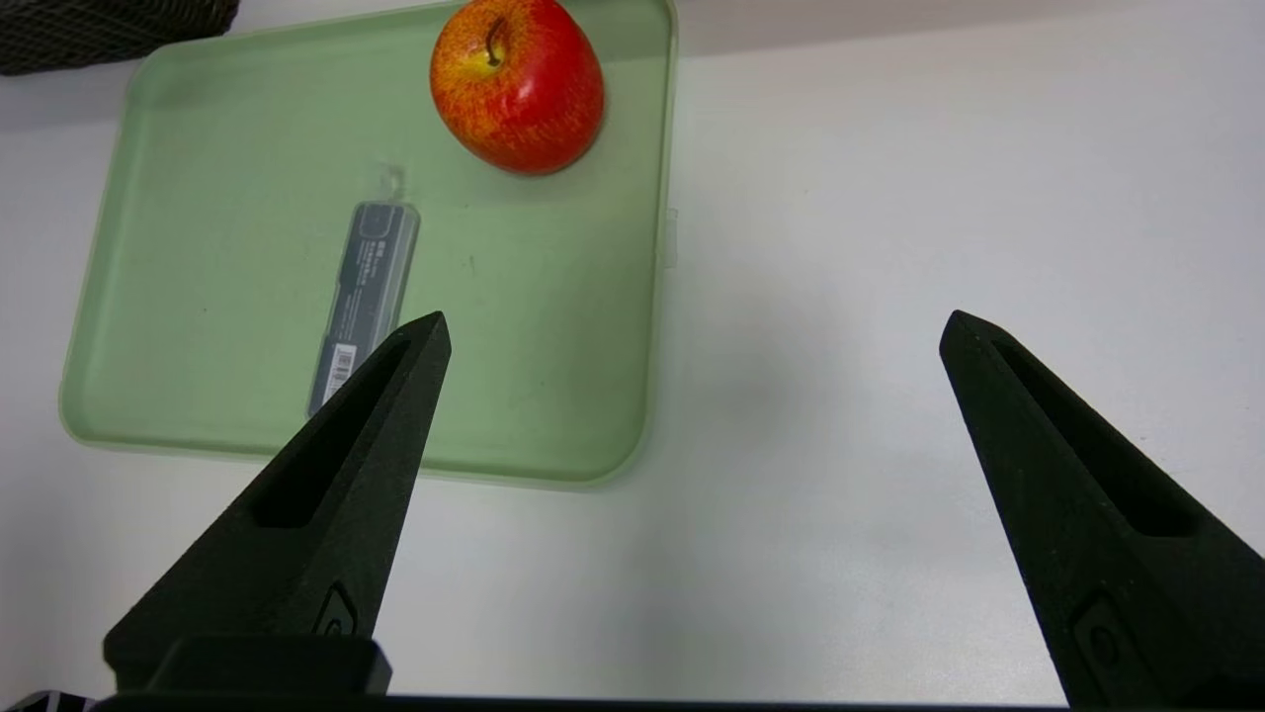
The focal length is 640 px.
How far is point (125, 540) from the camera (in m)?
0.375
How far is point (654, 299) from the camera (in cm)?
31.3
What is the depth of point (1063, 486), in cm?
7.7
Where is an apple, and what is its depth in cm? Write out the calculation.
Pixel: (516, 70)
Opposite edges: (431, 87), (603, 87)
Size in the image = 603 − 431 = 172 px
Real size ≈ 7.9 cm
Depth = focal length × real size ÷ size in the image = 640 × 7.9 ÷ 172 = 29.4 cm
